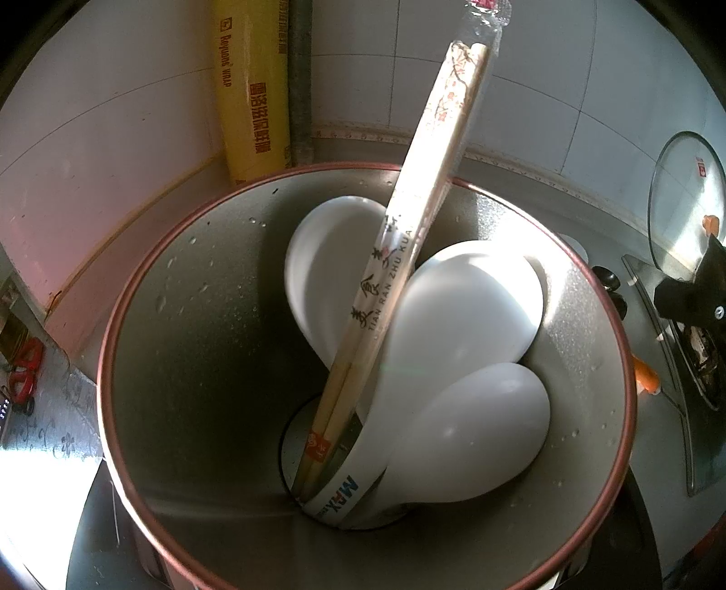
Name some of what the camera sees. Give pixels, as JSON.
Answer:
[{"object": "yellow cling-wrap box", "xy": [254, 91]}, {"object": "glass pot lid", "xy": [685, 200]}, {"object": "stove", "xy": [694, 345]}, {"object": "red-rimmed metal holder cup", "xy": [182, 363]}]

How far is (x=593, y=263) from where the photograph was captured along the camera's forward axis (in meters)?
0.338

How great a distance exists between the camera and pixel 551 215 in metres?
0.336
